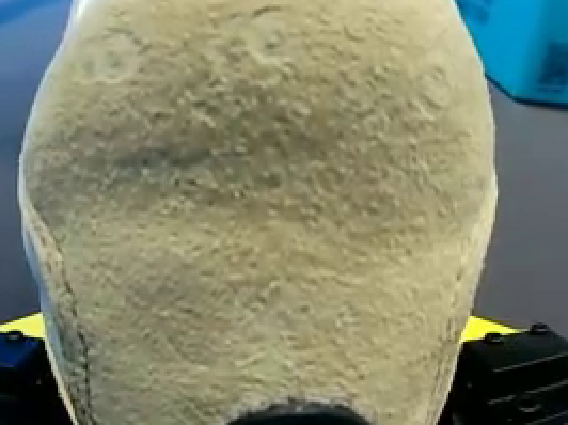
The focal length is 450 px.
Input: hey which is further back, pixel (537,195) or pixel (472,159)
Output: Pixel (537,195).
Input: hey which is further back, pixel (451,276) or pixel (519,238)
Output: Pixel (519,238).
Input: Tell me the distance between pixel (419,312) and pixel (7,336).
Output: Approximately 8.3 centimetres.
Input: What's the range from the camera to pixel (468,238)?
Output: Approximately 6.8 centimetres.
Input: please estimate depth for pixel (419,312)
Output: Approximately 6.7 centimetres.
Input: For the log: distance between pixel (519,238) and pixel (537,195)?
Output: Approximately 5.0 centimetres.
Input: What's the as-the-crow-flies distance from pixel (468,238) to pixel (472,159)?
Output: Approximately 1.3 centimetres.
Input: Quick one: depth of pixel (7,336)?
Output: Approximately 8.3 centimetres.
